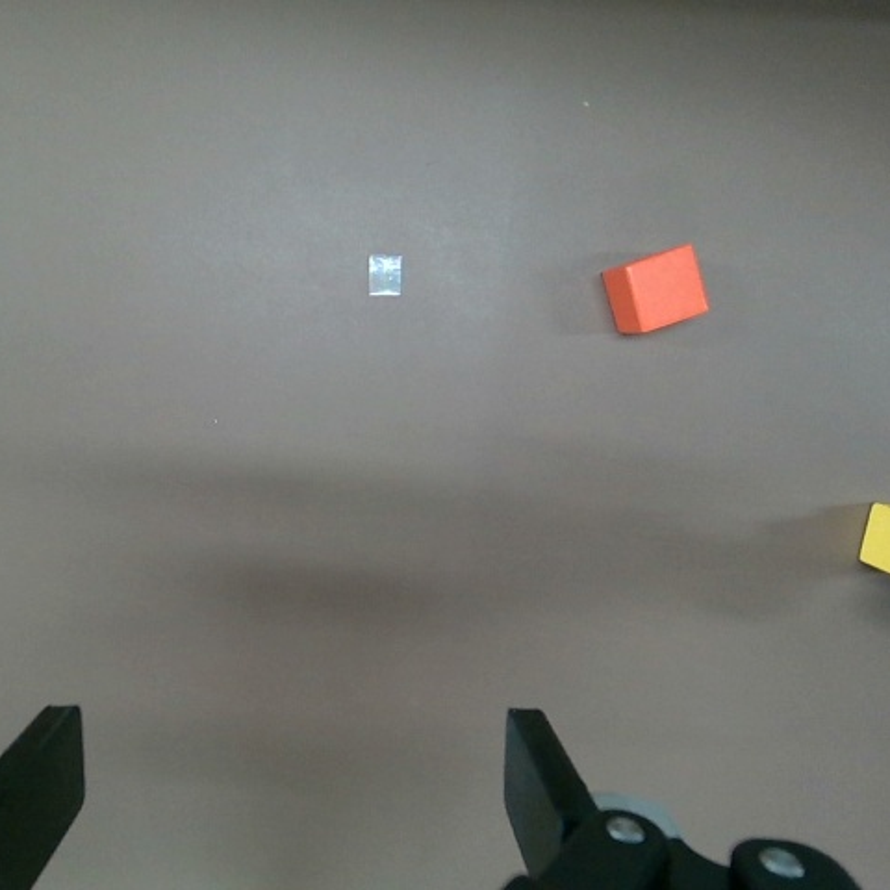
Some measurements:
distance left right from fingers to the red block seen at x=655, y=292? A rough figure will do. 23cm to the right
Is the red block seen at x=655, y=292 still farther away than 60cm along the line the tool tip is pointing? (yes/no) No
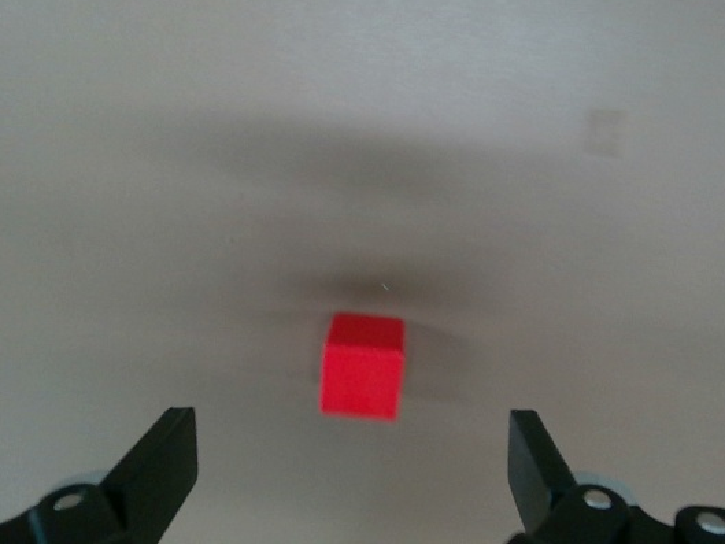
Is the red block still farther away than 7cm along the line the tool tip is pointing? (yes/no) Yes
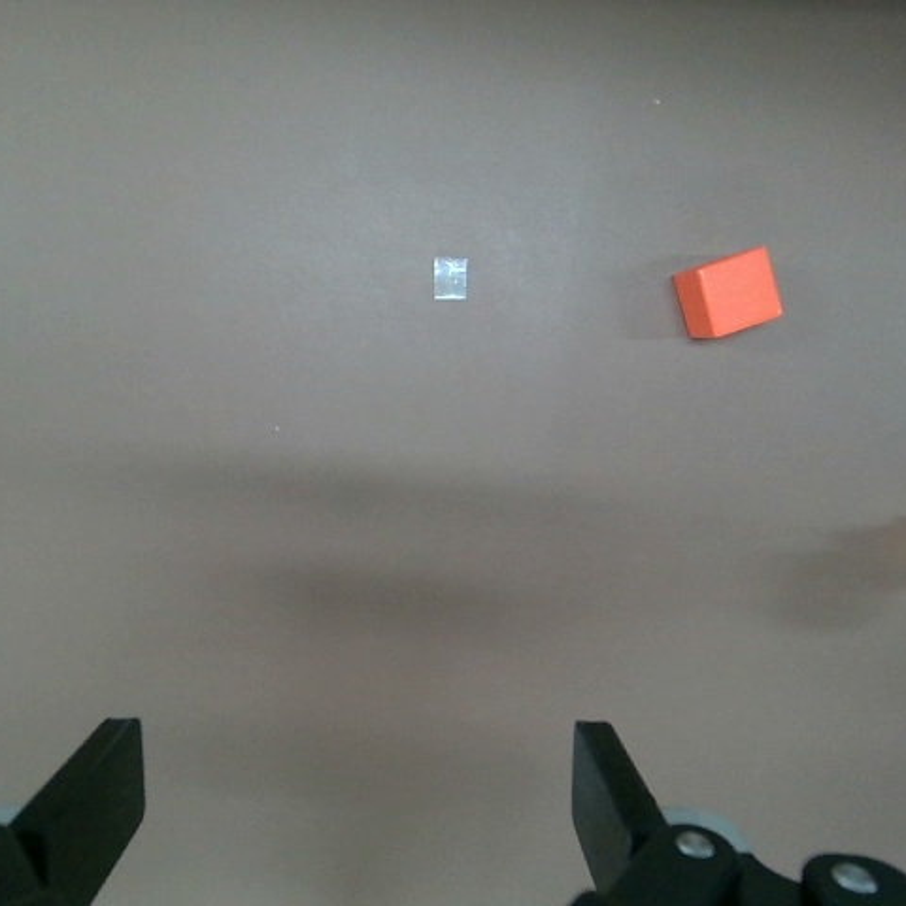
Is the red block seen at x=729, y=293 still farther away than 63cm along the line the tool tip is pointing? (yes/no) No
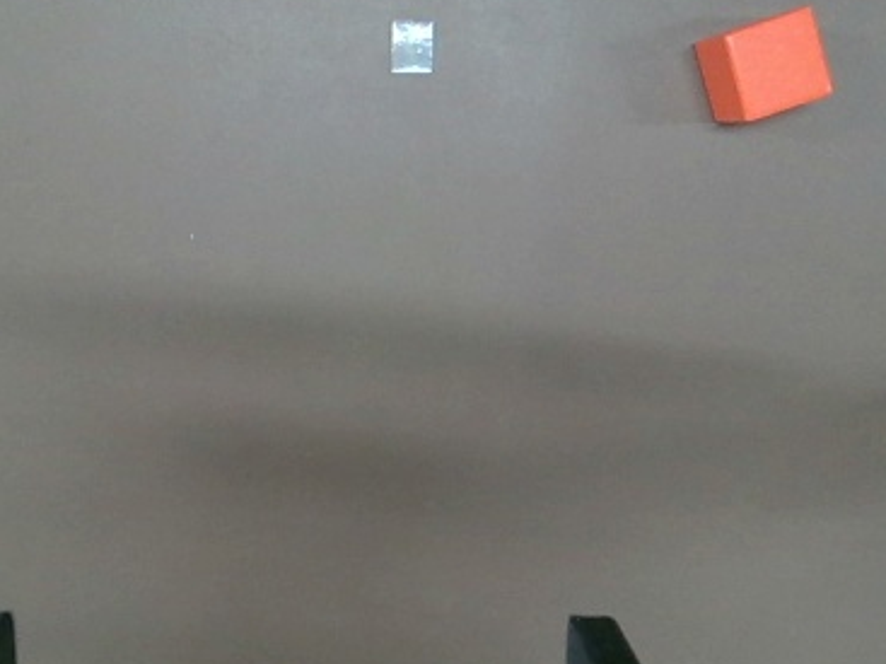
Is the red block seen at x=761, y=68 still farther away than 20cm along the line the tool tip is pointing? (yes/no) Yes
